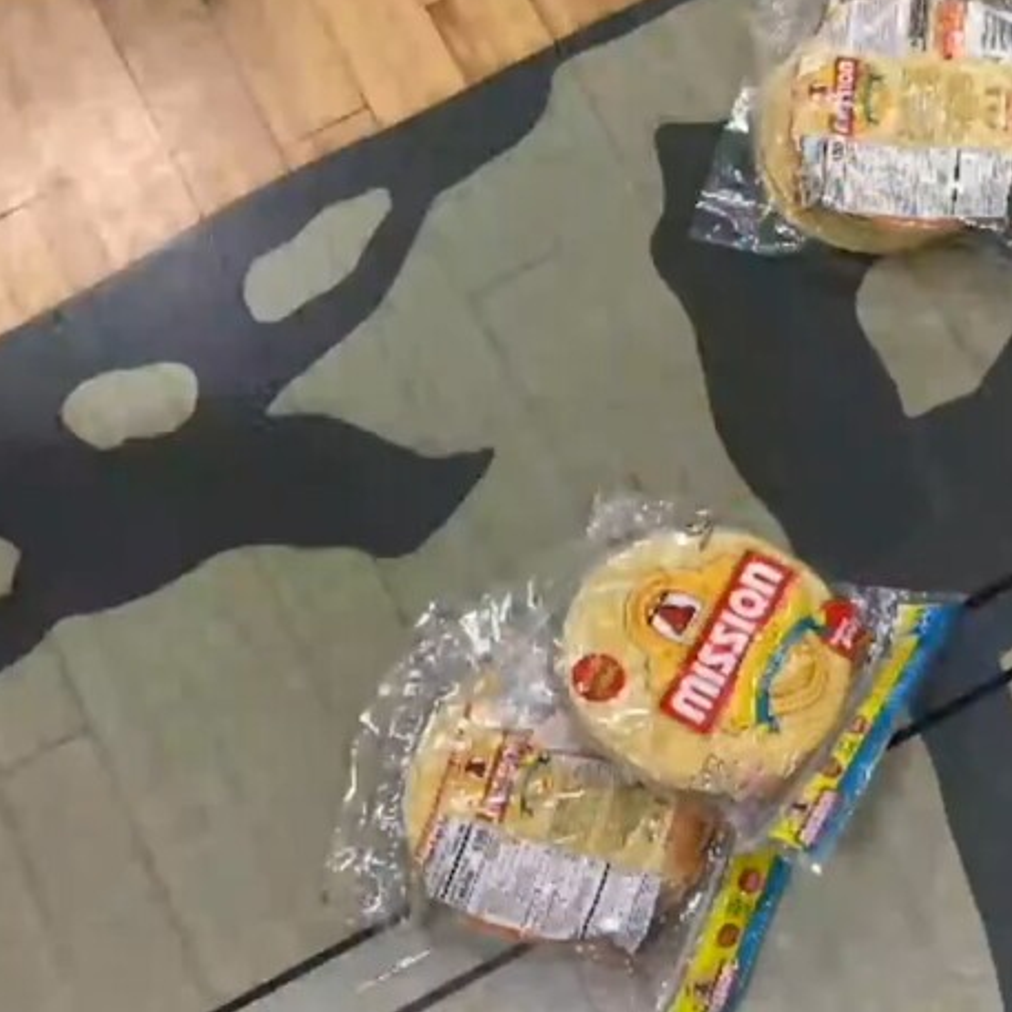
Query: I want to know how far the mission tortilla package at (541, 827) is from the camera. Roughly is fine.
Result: 145 centimeters from the camera.
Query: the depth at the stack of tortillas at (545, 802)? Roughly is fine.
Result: It's roughly 145 centimeters from the lens.
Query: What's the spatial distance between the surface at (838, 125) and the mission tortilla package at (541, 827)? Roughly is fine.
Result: Straight line: 39 centimeters.
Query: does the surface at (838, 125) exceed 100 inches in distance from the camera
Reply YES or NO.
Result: NO.
